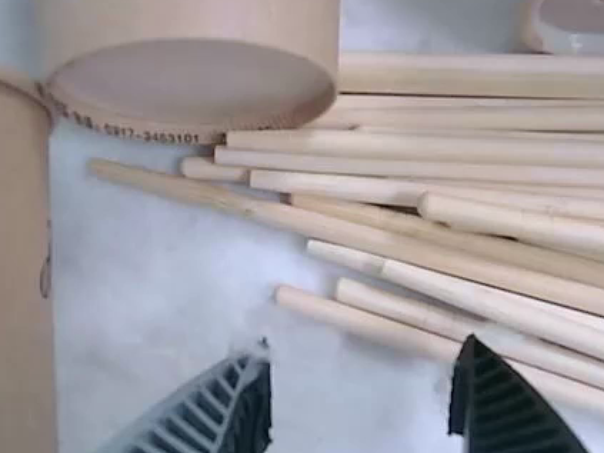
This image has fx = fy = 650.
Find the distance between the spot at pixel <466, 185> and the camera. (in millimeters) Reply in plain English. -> From where the picture was taken, the spot at pixel <466, 185> is about 157 mm away.
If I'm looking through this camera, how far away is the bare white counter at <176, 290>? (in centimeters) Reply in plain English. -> The camera is separated from the bare white counter at <176, 290> by 16.2 cm.
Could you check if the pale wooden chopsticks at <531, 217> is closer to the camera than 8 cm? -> no
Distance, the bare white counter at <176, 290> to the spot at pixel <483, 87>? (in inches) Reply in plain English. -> The bare white counter at <176, 290> and the spot at pixel <483, 87> are 3.5 in apart.
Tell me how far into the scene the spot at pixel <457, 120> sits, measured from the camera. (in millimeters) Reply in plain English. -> In this image, the depth of the spot at pixel <457, 120> is roughly 157 mm.
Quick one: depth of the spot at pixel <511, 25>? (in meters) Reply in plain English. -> In camera coordinates, the spot at pixel <511, 25> has a depth of 0.167 m.
